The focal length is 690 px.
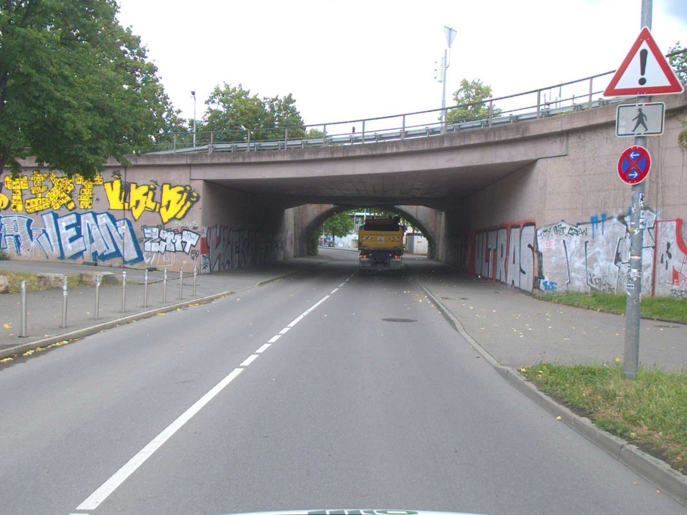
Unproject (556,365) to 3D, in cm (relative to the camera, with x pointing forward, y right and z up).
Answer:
(872, 265, -129)

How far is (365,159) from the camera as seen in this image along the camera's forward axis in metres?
29.5

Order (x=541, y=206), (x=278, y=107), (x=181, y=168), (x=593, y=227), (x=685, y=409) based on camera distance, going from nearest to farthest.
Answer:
(x=685, y=409) → (x=593, y=227) → (x=541, y=206) → (x=181, y=168) → (x=278, y=107)

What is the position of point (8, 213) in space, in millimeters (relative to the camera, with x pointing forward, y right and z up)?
(36220, -17717, 2212)

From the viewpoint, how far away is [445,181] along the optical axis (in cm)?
3328

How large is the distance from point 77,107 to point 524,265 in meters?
16.1

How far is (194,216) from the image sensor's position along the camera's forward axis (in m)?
33.8

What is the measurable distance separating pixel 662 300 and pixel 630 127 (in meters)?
5.32

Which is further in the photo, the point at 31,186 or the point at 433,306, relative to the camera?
the point at 31,186

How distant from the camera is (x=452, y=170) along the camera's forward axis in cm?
2788

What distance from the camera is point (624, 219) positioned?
68.2ft

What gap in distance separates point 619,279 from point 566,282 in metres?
2.01

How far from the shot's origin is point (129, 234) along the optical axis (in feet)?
115

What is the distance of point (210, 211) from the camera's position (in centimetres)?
3501

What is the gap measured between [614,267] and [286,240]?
4470 centimetres

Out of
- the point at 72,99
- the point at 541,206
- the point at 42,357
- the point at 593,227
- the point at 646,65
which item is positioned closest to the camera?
the point at 646,65

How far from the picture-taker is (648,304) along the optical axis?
17568mm

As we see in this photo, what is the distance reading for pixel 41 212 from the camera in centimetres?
3590

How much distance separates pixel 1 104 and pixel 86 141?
4452mm

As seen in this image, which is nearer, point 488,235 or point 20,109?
point 20,109

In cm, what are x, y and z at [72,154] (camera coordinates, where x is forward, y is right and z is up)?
(2045, -808, 293)

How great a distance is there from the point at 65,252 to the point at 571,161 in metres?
25.6

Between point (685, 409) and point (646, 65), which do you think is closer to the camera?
point (685, 409)
